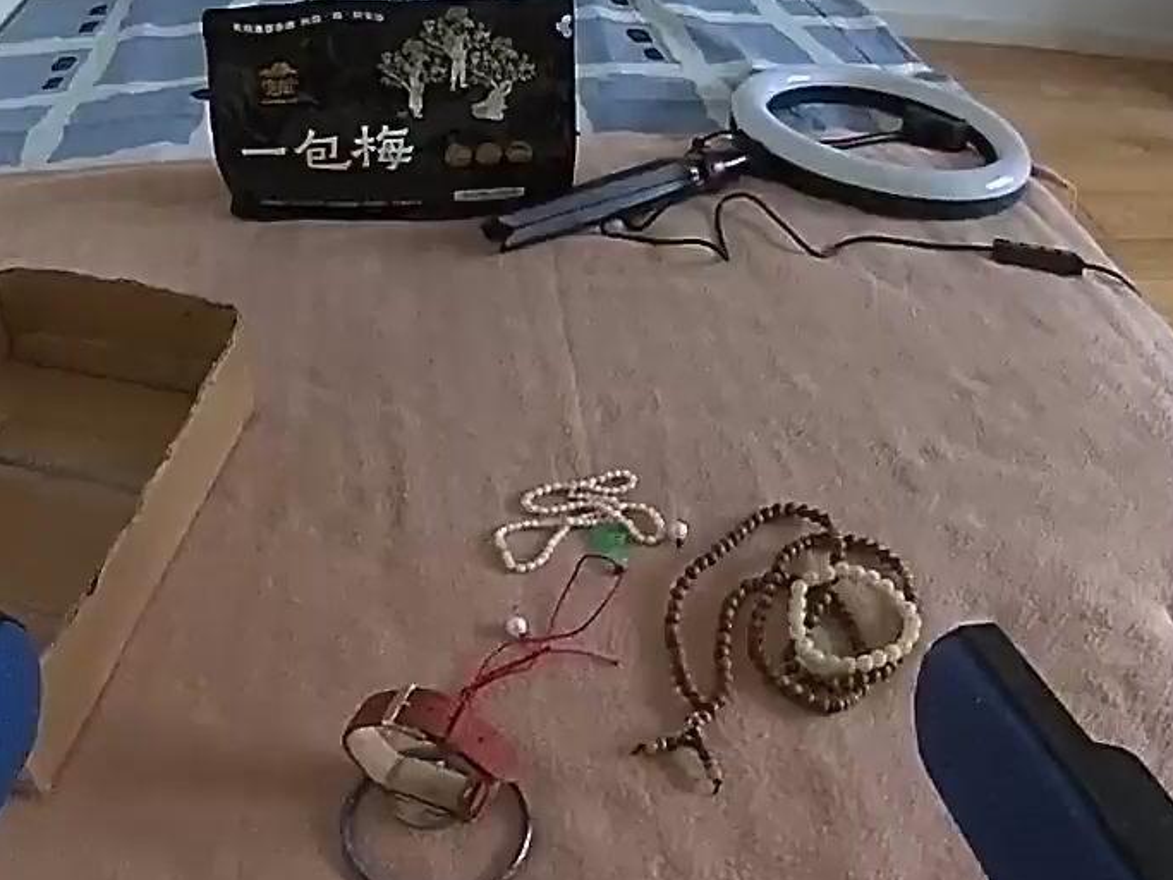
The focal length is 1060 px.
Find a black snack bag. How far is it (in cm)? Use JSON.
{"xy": [344, 103], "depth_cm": 66.7}
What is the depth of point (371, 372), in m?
0.584
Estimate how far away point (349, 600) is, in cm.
45.3
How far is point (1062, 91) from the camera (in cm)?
176.8
